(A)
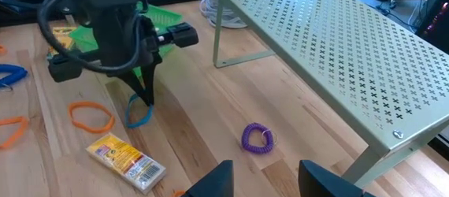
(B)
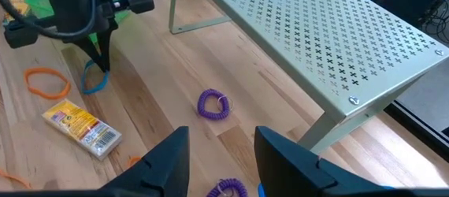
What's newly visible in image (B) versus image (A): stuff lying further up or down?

Down

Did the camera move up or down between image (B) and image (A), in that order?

Up

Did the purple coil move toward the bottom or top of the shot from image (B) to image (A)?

Bottom

